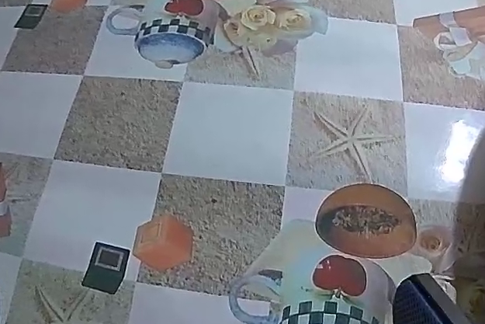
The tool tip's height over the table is 10 cm.
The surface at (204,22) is 0 cm above the table.
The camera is 23 cm above the table.
